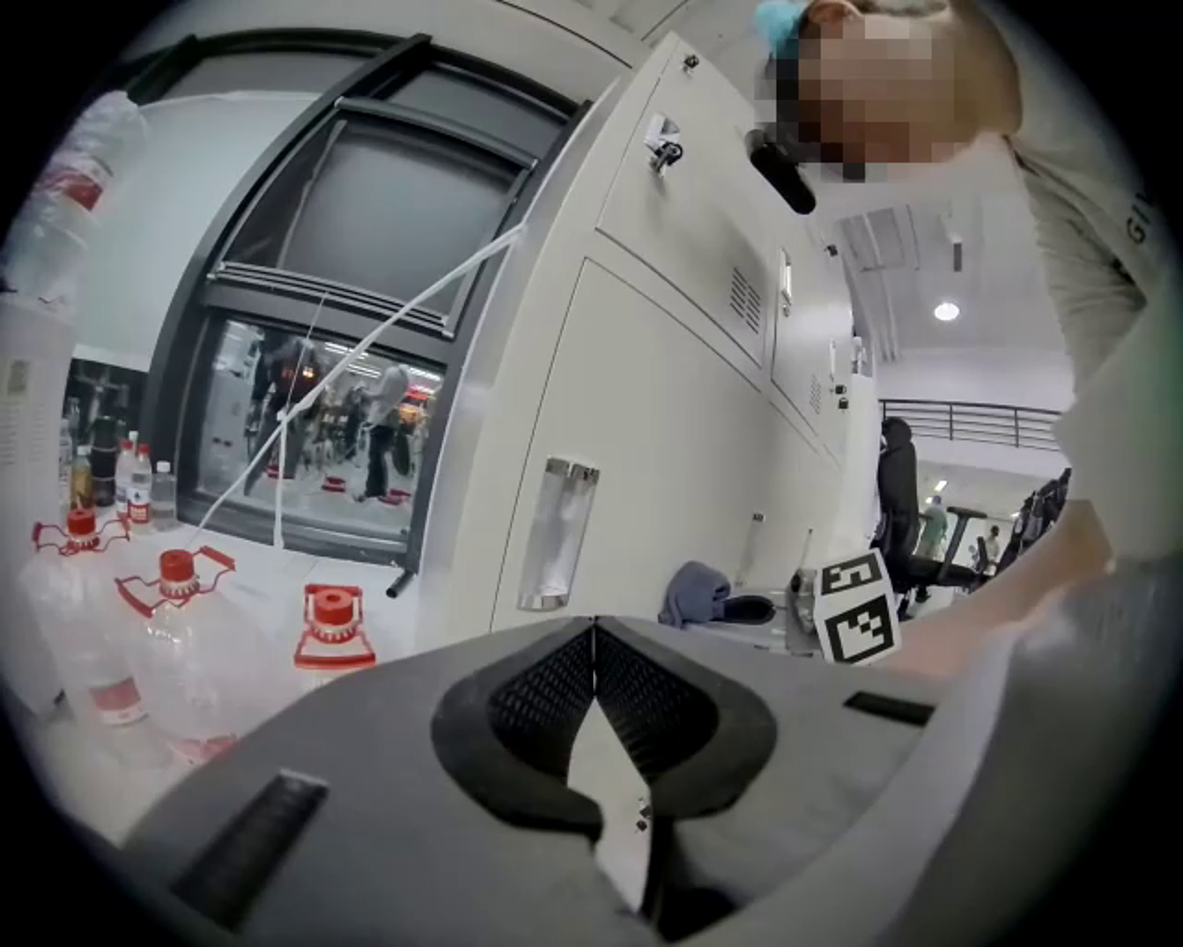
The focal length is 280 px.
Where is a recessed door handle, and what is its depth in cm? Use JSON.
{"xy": [553, 539], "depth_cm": 18.3}
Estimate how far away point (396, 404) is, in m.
0.713
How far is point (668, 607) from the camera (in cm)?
24.9
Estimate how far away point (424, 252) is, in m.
0.649
